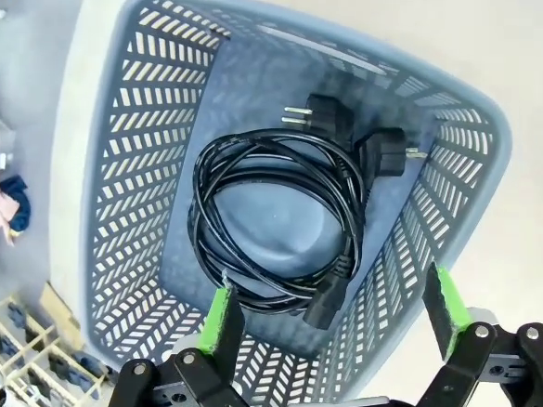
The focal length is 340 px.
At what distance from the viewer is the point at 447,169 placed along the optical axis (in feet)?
0.637

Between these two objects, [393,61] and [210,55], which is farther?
[210,55]

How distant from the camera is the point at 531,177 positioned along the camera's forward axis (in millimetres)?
230

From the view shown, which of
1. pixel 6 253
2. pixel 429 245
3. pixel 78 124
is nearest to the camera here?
pixel 429 245

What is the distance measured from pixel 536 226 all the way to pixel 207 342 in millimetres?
296

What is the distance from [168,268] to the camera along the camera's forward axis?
1.177 feet

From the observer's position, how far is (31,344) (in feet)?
5.898

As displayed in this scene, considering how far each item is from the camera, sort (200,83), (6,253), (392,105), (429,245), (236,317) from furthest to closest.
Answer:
(6,253), (200,83), (392,105), (429,245), (236,317)

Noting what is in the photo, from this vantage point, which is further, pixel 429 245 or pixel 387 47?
pixel 429 245

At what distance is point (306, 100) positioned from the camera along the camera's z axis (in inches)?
10.46

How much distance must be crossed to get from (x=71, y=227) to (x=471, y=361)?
1.956 m

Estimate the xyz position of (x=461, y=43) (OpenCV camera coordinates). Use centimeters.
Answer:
(15.2, -13.0, 21.9)

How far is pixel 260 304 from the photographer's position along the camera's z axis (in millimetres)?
310

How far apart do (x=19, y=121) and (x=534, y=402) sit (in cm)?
225.8

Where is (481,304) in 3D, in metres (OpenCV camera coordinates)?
(0.204, 0.098, 0.273)

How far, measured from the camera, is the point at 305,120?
0.243 m

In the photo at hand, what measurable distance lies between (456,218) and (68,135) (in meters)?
1.768

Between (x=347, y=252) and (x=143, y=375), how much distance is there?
0.201 m

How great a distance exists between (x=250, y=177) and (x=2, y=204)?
83.47 inches

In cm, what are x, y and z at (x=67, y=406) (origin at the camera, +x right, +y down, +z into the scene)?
(-134.7, 130.9, 161.3)

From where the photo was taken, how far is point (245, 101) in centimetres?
28.0

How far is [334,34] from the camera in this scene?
5.45 inches

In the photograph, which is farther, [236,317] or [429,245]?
[429,245]
